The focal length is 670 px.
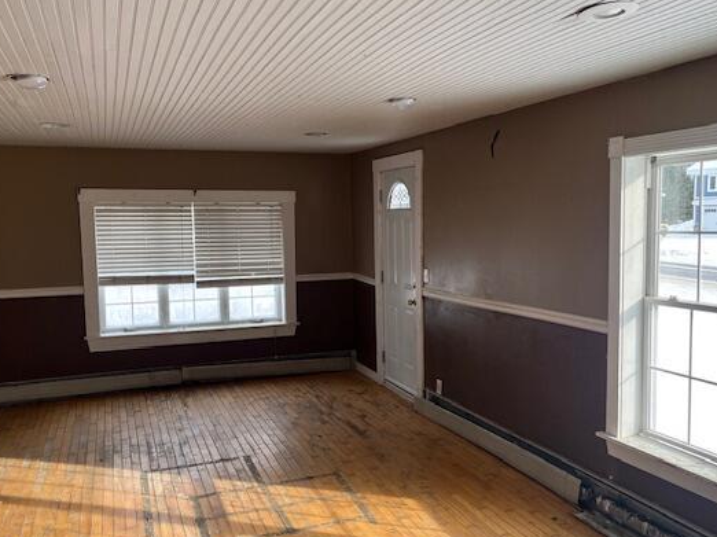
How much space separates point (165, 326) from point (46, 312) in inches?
44.0

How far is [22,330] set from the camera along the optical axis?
6408 mm

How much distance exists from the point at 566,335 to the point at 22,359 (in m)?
5.08

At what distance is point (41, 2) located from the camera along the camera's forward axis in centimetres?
225

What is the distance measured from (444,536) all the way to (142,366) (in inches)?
168

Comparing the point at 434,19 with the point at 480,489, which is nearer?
the point at 434,19

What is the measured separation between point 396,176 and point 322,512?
339 centimetres

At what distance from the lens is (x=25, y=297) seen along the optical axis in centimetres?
640

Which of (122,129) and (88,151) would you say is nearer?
(122,129)

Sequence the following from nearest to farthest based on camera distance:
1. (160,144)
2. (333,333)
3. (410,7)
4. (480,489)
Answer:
(410,7)
(480,489)
(160,144)
(333,333)

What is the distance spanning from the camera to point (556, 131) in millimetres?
4070

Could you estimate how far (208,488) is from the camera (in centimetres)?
423

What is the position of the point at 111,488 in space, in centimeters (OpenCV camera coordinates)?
(-158, 141, 427)

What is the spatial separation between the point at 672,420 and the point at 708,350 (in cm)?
47

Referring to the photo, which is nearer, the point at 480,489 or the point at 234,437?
the point at 480,489

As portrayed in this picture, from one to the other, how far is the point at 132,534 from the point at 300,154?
457cm

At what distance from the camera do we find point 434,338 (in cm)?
565

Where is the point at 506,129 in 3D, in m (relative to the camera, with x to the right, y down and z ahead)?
(1.01, -0.95, 4.58)

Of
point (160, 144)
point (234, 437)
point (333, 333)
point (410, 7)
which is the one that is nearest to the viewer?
point (410, 7)

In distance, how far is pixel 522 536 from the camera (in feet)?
11.4

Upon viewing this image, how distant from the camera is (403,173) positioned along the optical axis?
6125mm

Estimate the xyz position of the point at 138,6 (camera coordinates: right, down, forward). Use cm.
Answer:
(-74, -89, 230)

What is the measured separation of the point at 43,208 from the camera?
641 centimetres
